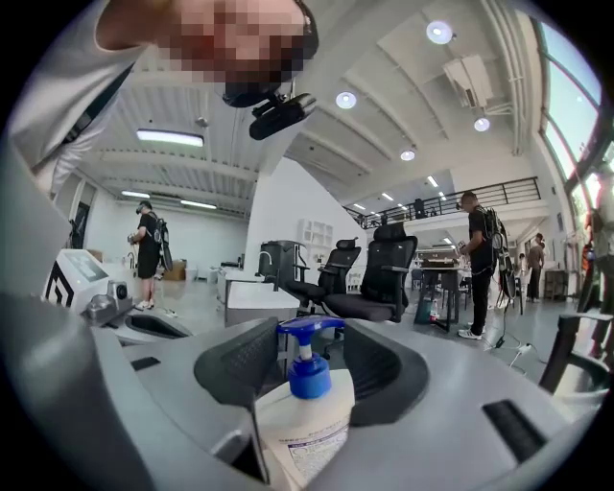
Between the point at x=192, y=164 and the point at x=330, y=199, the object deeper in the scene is the point at x=330, y=199.
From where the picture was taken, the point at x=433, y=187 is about 5.4 meters away.
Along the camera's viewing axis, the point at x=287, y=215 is 3.5 meters out.
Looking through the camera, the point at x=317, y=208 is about 4.0 meters away.
